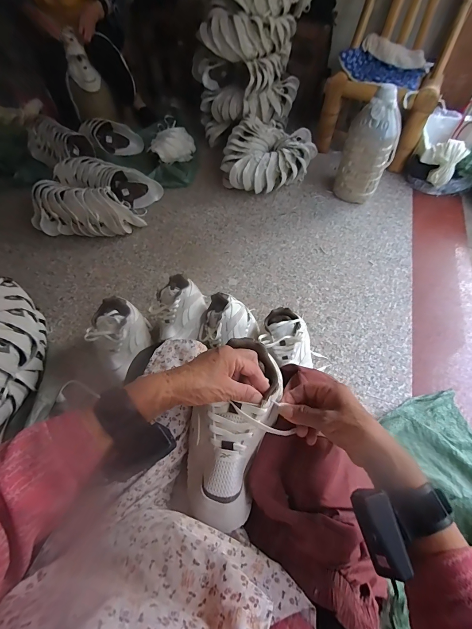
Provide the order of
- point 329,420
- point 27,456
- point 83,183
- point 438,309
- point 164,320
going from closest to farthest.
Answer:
1. point 27,456
2. point 329,420
3. point 164,320
4. point 438,309
5. point 83,183

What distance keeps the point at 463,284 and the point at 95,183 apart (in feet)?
5.006

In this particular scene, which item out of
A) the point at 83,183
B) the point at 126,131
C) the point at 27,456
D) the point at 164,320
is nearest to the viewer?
the point at 27,456

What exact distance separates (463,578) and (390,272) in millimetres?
1047

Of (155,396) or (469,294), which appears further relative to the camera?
(469,294)

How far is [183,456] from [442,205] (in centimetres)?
159.3

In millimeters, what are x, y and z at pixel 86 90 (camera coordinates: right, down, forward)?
(-740, -1109, 1467)

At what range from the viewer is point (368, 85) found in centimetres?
131.1

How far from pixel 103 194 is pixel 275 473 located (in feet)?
3.898

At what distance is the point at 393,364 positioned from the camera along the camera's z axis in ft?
3.041

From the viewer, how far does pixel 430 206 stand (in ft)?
4.585

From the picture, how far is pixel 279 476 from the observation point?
0.375 metres

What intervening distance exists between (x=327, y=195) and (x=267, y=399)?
1.290 meters

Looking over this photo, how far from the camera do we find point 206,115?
5.276ft

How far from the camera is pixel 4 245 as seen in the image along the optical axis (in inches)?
46.40

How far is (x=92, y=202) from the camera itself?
1167 millimetres

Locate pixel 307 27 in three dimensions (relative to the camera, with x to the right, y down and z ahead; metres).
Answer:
(0.364, -1.466, 1.509)

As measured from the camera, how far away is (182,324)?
859 mm

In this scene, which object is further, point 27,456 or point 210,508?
point 210,508

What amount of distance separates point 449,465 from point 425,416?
12.5 cm

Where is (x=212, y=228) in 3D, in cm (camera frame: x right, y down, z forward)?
(-9.9, -36.9, 126.3)

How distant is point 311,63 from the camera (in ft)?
5.269
